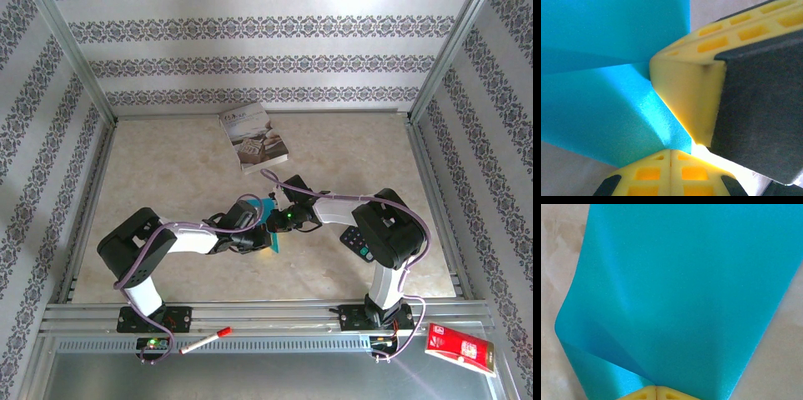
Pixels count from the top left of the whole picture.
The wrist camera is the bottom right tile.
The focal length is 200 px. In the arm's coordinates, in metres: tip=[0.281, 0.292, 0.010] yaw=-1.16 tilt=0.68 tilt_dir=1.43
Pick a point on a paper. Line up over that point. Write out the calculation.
Paper: pixel (686, 286)
Going straight down, the gripper lands at: (657, 396)
Error right in the image ≈ 0.014 m
Error up in the image ≈ 0.050 m
Image right, in the arm's axes = (cos(yaw), sin(yaw)) = (cos(-1.16), sin(-1.16)) = (0.399, -0.917)
Image up, in the arm's axes = (-sin(yaw), cos(yaw)) = (0.917, 0.399)
Move = error right × image right + error up × image up = 0.014 × (0.399, -0.917) + 0.050 × (0.917, 0.399) = (0.051, 0.007) m
Target = tip + move = (0.281, 0.292) + (0.051, 0.007) = (0.332, 0.299) m
Distance to move = √(0.051² + 0.007²) = 0.051 m
Lined up before the move (within 0.02 m)? 0.051 ≥ 0.02, so no
